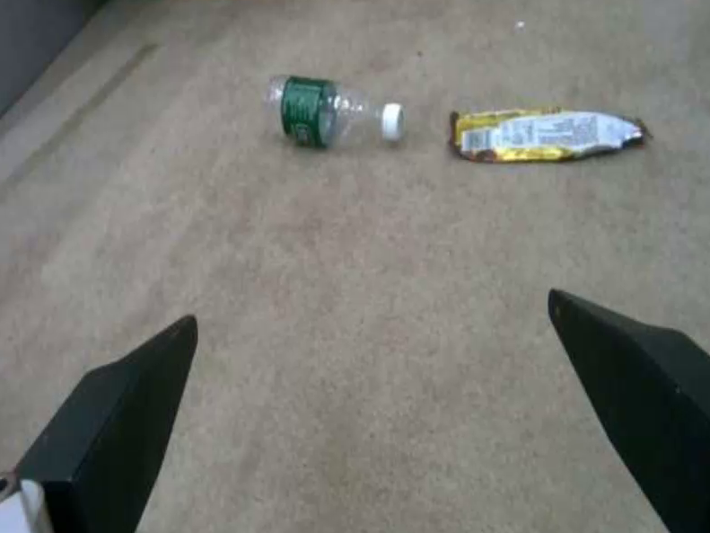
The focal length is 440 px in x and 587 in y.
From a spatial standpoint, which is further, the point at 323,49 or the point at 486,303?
the point at 323,49

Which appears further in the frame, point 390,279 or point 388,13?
point 388,13

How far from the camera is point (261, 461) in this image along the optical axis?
33.0 cm

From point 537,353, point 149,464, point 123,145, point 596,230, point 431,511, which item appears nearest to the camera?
point 149,464

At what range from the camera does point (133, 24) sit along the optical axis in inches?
37.35

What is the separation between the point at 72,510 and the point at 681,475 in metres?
0.109

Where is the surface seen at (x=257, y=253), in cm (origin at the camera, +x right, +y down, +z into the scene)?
(-10.3, -1.1, 46.5)

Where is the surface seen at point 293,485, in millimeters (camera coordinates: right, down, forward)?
(-44, 118, 317)

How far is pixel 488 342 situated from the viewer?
361mm

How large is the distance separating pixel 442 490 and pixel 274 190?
32.6 centimetres

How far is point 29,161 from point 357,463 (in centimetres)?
65.5

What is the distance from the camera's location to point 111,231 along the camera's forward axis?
52.8 cm

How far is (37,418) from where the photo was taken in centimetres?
38.5

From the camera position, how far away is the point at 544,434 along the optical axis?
312mm

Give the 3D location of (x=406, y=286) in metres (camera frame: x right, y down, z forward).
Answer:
(0.046, 0.014, 0.409)

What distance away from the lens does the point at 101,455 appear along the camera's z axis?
0.080 m

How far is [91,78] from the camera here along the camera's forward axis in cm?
81.4

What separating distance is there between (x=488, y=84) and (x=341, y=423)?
1.331ft

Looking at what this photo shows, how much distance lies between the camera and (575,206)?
1.423 feet

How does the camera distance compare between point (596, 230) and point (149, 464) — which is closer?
point (149, 464)

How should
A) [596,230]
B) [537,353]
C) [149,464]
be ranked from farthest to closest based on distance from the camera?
[596,230] → [537,353] → [149,464]

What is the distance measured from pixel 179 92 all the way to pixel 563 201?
58.8 cm

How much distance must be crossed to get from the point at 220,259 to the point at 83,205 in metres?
0.245
